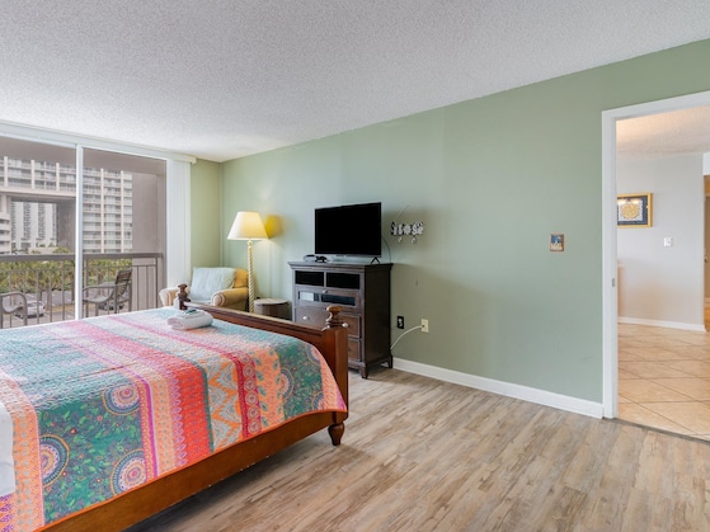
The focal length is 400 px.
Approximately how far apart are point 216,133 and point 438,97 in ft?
7.67

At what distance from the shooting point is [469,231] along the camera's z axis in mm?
3347

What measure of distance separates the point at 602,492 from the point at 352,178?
10.4ft

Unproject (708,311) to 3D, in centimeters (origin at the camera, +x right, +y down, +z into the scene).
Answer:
(569, 74, 668)

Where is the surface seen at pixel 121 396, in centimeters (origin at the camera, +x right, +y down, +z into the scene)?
(-89, 50, 146)

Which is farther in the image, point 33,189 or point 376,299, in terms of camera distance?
point 33,189

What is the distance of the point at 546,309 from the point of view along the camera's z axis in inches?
118

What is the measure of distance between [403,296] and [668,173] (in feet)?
15.0

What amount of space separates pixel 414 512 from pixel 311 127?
11.2 ft

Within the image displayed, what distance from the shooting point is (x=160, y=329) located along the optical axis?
2.48 m

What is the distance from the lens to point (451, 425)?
2.61 meters

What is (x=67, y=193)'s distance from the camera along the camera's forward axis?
14.7 ft

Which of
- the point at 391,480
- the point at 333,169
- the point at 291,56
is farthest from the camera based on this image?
the point at 333,169

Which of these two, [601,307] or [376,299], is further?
[376,299]

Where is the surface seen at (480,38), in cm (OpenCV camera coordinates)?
(72, -131, 233)

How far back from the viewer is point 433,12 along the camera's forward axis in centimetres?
205

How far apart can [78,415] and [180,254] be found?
4.07 metres

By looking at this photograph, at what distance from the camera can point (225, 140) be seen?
14.5 ft

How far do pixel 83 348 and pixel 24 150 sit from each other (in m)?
3.52

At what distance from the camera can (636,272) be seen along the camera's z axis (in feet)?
19.5

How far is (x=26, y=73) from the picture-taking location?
260cm

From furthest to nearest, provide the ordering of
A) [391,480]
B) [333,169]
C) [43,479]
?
[333,169]
[391,480]
[43,479]

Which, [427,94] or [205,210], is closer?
[427,94]
